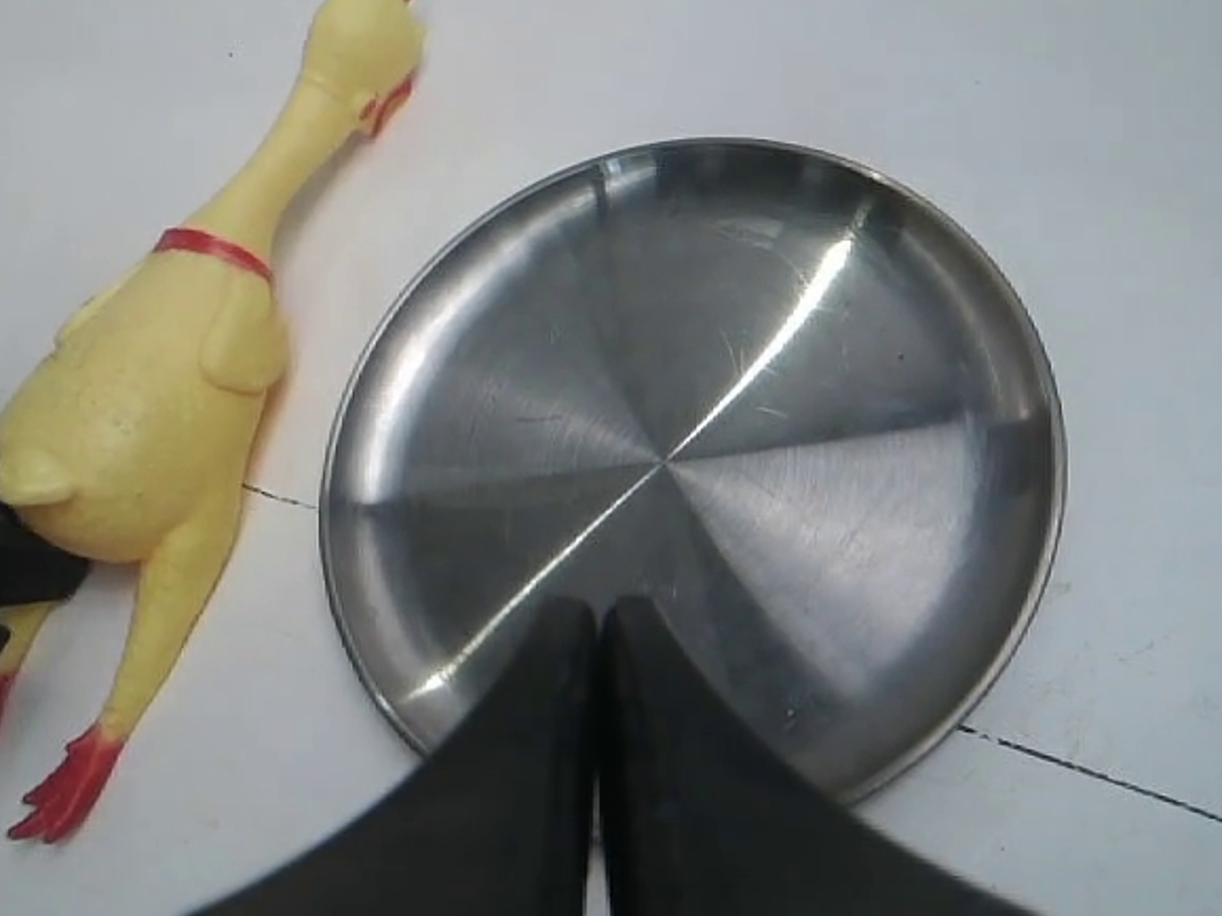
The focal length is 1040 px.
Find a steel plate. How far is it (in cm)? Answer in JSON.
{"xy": [752, 395], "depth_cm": 39.1}
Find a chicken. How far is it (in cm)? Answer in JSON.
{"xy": [142, 395], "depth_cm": 38.0}
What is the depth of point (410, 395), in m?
0.430
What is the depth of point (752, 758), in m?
0.081
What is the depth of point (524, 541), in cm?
39.2
